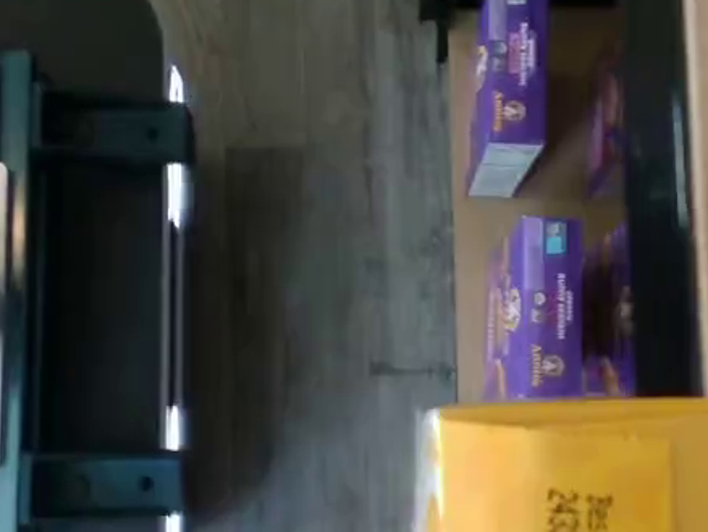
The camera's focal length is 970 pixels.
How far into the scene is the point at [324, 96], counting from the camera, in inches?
41.2

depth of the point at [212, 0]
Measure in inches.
41.9

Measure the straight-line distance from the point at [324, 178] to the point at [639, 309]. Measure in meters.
0.715

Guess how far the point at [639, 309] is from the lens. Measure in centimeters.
33.7

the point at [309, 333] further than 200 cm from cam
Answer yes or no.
no

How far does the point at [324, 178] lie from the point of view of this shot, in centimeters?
103.2

